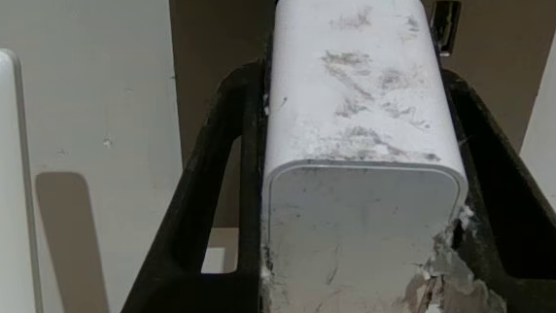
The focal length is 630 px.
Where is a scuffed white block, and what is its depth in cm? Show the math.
Pixel: (364, 173)
Edge pixels: (265, 169), (466, 180)
Apparent size = √((466 − 265)² + (180 − 169)²) = 201 px
Physical size ≈ 3.1 cm
Depth = focal length × physical size ÷ apparent size = 630 × 3.1 ÷ 201 = 9.7 cm
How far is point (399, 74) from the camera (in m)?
0.110
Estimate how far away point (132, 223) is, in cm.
17.3
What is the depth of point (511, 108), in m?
0.152
